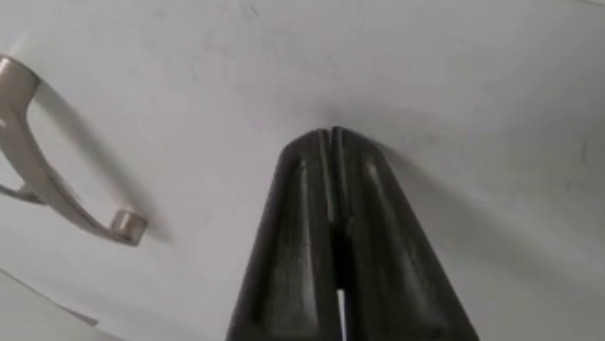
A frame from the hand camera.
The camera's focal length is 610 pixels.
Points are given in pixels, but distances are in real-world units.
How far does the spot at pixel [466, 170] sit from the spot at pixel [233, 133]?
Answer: roughly 2.3 inches
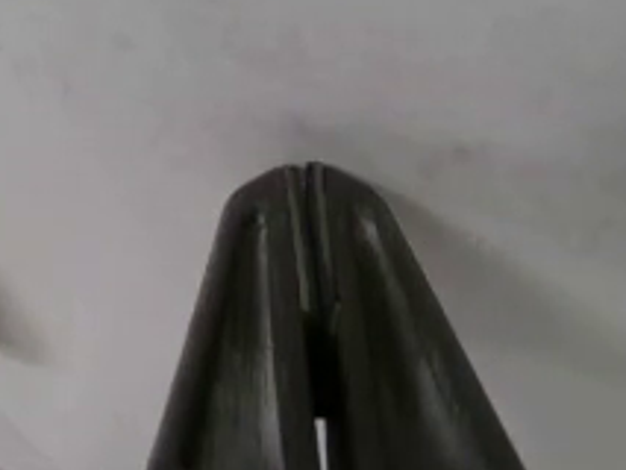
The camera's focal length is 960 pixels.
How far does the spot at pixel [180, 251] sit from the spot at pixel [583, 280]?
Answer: roughly 2.9 inches
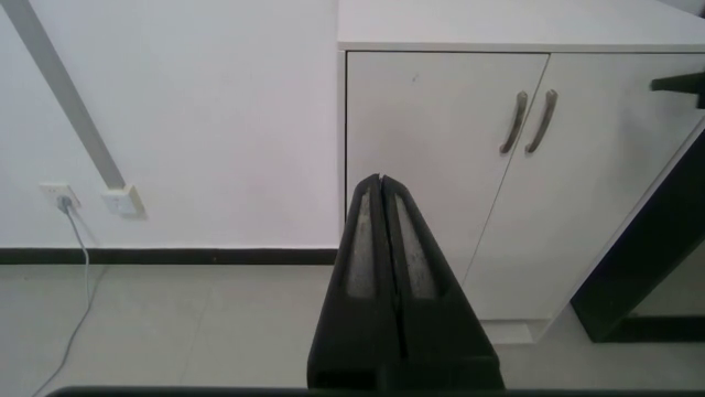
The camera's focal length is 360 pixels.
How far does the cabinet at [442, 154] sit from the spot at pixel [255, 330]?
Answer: roughly 32.8 inches
